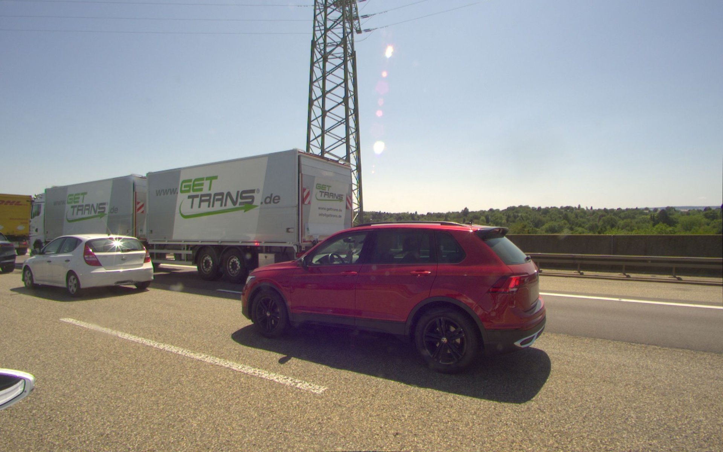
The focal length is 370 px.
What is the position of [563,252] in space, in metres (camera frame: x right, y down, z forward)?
(7.81, 0.71, 14.30)

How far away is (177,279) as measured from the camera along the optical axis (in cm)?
1215

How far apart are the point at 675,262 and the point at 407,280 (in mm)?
11963

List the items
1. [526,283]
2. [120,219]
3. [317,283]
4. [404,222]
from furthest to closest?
1. [120,219]
2. [317,283]
3. [404,222]
4. [526,283]

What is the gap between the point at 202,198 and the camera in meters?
12.1

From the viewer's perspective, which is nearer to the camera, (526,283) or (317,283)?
(526,283)

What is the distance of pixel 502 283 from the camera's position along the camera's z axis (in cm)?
384

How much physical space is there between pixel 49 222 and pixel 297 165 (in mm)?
16161

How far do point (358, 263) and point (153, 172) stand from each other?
1171cm

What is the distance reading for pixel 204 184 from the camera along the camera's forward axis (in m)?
12.0

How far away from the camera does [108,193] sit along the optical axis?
1524 centimetres

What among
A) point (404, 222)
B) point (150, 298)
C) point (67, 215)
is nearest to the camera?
point (404, 222)

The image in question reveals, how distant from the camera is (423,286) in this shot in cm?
415

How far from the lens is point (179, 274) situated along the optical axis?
13753 millimetres

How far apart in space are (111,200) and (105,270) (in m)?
7.65

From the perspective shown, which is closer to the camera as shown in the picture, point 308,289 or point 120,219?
point 308,289

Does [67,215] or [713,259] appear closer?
[713,259]

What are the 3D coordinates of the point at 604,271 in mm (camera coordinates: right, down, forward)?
(8791, 1344, 13400)

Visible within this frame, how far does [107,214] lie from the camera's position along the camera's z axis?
15.2 m

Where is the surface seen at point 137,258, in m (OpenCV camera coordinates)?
(-5.87, 0.63, 9.67)

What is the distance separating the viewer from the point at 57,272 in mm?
9349

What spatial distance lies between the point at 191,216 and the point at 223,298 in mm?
4824

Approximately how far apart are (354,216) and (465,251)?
7.92 metres
